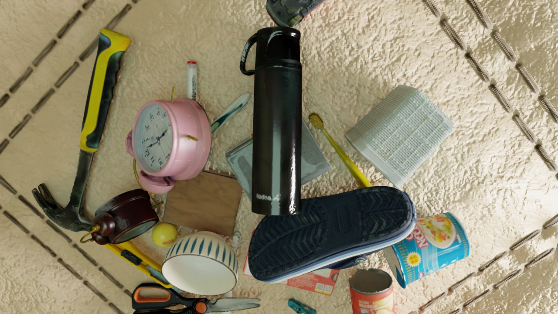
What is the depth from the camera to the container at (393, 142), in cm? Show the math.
Edges: (430, 100), (370, 163)
True size across the line of sight: about 12.0 cm
Size in the image = sqrt((430 - 370)^2 + (163 - 100)^2) = 87 px
Focal length: about 400 px
Depth = focal length * true size / size in the image = 400 * 12.0 / 87 = 55.2 cm
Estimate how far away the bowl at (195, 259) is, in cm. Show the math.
Edges: (161, 265), (237, 265)
True size across the line of sight: about 11.9 cm
Size in the image = 237 - 161 = 76 px
Depth = focal length * true size / size in the image = 400 * 11.9 / 76 = 62.6 cm
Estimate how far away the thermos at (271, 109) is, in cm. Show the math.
Edges: (271, 27), (270, 215)
True size across the line of sight: about 25.8 cm
Size in the image = sqrt((271 - 270)^2 + (215 - 27)^2) = 188 px
Depth = focal length * true size / size in the image = 400 * 25.8 / 188 = 54.9 cm
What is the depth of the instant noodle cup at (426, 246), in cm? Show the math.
Edges: (388, 264), (463, 226)
True size across the line of sight: about 12.6 cm
Size in the image = sqrt((463 - 388)^2 + (264 - 226)^2) = 84 px
Depth = focal length * true size / size in the image = 400 * 12.6 / 84 = 60.0 cm
